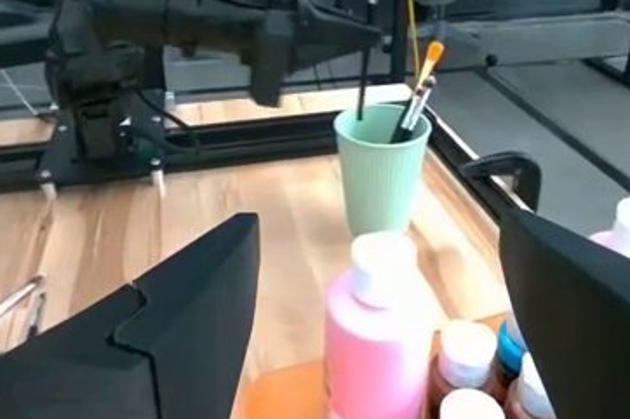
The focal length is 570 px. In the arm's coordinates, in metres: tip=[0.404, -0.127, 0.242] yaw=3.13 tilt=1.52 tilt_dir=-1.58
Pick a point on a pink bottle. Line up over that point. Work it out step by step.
Pink bottle: pixel (378, 310)
Where the gripper would land: below the image
Error right in the image ≈ 0.007 m
Error up in the image ≈ 0.096 m
Image right, in the arm's axes = (cos(yaw), sin(yaw)) = (cos(3.13), sin(3.13)) = (-1.000, 0.012)
Image up, in the arm's axes = (-sin(yaw), cos(yaw)) = (-0.012, -1.000)
Move = error right · image right + error up · image up = 0.007 · (-1.000, 0.012) + 0.096 · (-0.012, -1.000) = (-0.008, -0.096) m
Target = tip + move = (0.404, -0.127) + (-0.008, -0.096) = (0.396, -0.223) m
Distance to move = √((-0.008)² + (-0.096)²) = 0.096 m
Already lined up (within 0.02 m)? 0.096 ≥ 0.02, so no
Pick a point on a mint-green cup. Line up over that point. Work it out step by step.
Mint-green cup: pixel (382, 166)
Where the gripper would land: below the image
Error right in the image ≈ 0.026 m
Error up in the image ≈ 0.320 m
Image right, in the arm's axes = (cos(yaw), sin(yaw)) = (cos(3.13), sin(3.13)) = (-1.000, 0.012)
Image up, in the arm's axes = (-sin(yaw), cos(yaw)) = (-0.012, -1.000)
Move = error right · image right + error up · image up = 0.026 · (-1.000, 0.012) + 0.320 · (-0.012, -1.000) = (-0.030, -0.320) m
Target = tip + move = (0.404, -0.127) + (-0.030, -0.320) = (0.374, -0.447) m
Distance to move = √((-0.030)² + (-0.320)²) = 0.321 m
Already lined up (within 0.02 m)? 0.321 ≥ 0.02, so no
